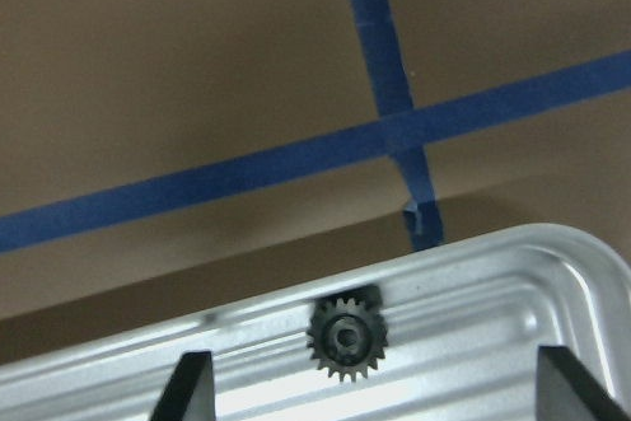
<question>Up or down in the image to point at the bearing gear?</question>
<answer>up</answer>
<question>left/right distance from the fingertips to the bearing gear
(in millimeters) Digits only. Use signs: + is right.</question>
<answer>-7</answer>
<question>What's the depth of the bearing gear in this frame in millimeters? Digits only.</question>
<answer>157</answer>
